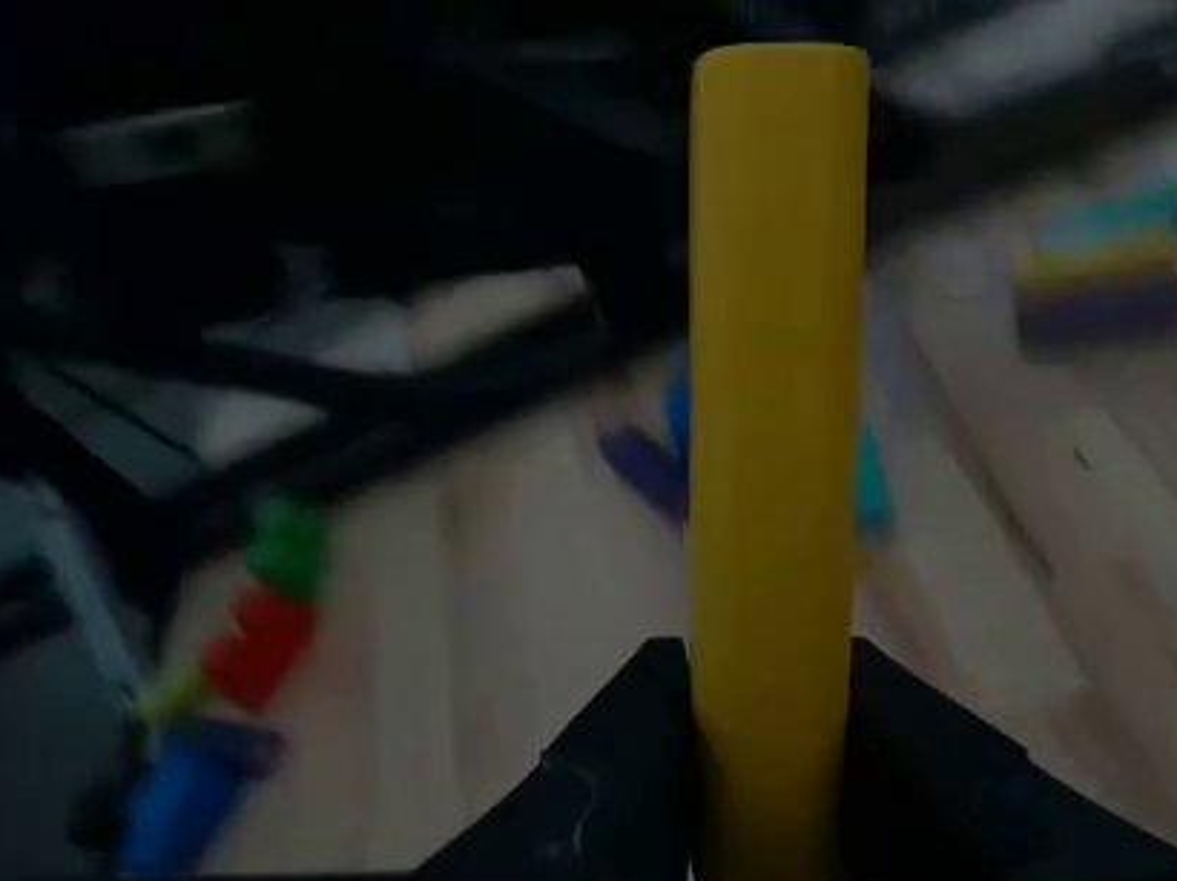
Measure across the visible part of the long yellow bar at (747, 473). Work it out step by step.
Physical span ≈ 1.5 cm
Edge pixels: (690, 473), (854, 475)
Apparent span = √((854 - 690)² + (475 - 473)²) = 164 px
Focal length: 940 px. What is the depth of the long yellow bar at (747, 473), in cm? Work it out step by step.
Distance from the camera = focal length · physical span / apparent span = 940 · 1.5 / 164 = 8.6 cm
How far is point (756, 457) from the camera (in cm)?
8.2
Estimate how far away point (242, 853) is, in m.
0.459
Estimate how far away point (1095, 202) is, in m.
0.520
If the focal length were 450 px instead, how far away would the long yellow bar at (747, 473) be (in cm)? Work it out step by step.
Distance from the camera = focal length · physical span / apparent span = 450 · 1.5 / 164 = 4.1 cm
